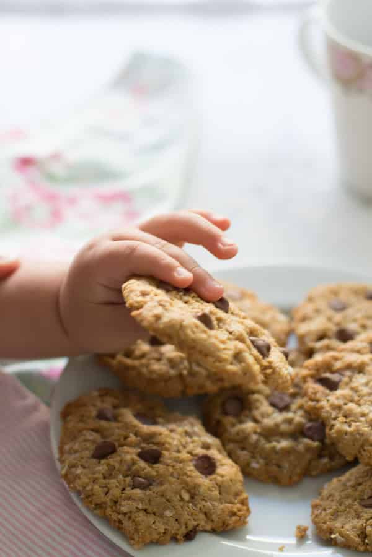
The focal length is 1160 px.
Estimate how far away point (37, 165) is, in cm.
72.1
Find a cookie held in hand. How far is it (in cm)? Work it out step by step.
Pixel: (209, 333)
Opposite edges: (123, 286), (291, 379)
Size in pixels = √((291 − 123)² + (379 − 286)²) = 192 px
Real size ≈ 7.5 cm
Depth = focal length × real size ÷ size in pixels = 1160 × 7.5 ÷ 192 = 45.3 cm
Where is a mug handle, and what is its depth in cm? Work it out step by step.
Pixel: (310, 45)
Opposite edges: (309, 10), (322, 80)
Size in pixels = √((322 − 309)² + (80 − 10)²) = 71 px
Real size ≈ 4.3 cm
Depth = focal length × real size ÷ size in pixels = 1160 × 4.3 ÷ 71 = 70.3 cm
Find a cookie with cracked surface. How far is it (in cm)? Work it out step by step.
Pixel: (149, 468)
Opposite edges: (61, 416), (243, 522)
Size in pixels = √((243 − 61)² + (522 − 416)²) = 211 px
Real size ≈ 8.9 cm
Depth = focal length × real size ÷ size in pixels = 1160 × 8.9 ÷ 211 = 48.9 cm
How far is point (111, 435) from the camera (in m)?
0.503
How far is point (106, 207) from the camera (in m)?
0.697
